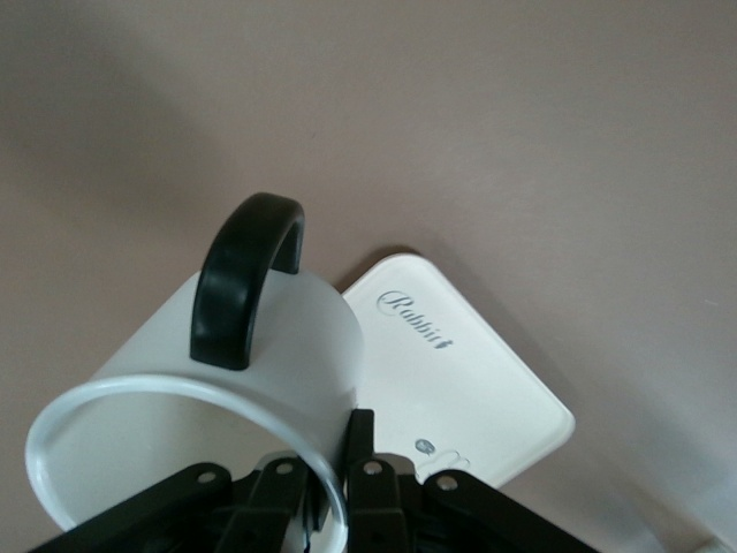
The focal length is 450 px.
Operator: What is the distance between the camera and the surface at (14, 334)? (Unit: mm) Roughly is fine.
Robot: About 362 mm.
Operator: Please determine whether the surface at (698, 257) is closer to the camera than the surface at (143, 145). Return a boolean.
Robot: False
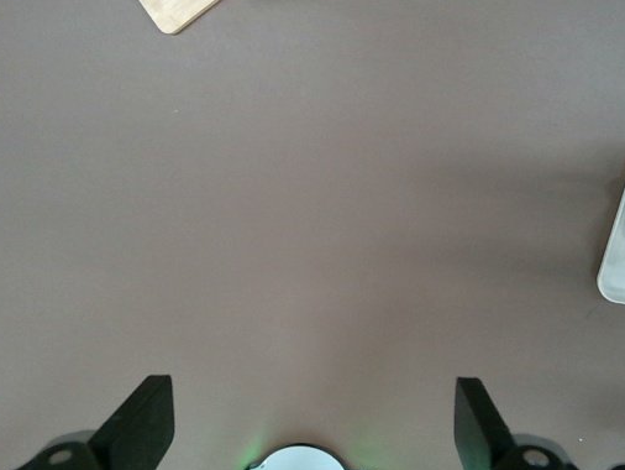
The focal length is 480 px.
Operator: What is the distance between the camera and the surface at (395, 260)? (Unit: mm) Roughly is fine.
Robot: About 652 mm.
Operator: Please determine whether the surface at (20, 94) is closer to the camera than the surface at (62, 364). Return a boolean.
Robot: True
